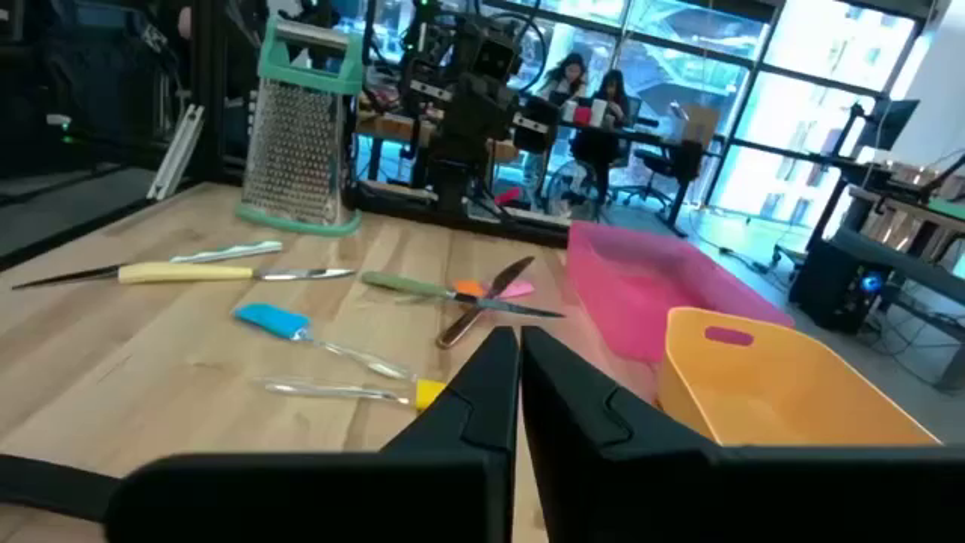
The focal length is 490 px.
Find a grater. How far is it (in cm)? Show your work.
Position in the image: (296, 171)
Opposite edges: (253, 119), (350, 134)
Size in pixels = √((350 - 253)² + (134 - 119)²) = 98 px
Real size ≈ 11.5 cm
Depth = focal length × real size / size in pixels = 490 × 11.5 / 98 = 57.5 cm
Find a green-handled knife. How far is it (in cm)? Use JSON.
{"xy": [373, 278], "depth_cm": 53.4}
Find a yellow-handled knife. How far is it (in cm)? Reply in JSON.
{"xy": [153, 272], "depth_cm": 43.8}
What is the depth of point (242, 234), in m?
0.575
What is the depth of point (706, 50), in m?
4.215
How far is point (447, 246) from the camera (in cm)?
68.2
